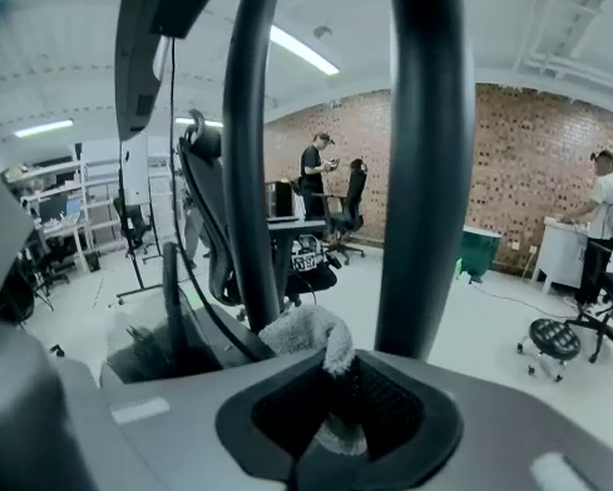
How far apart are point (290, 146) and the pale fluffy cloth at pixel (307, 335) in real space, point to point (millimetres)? 4126mm.
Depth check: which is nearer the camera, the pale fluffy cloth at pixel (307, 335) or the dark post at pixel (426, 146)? The dark post.
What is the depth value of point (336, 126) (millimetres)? 2937mm.
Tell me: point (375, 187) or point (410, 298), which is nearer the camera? Point (410, 298).
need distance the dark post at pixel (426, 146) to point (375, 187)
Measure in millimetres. 2983mm.
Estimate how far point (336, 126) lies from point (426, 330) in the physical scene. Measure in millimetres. 3547mm.
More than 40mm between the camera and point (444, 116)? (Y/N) Y.
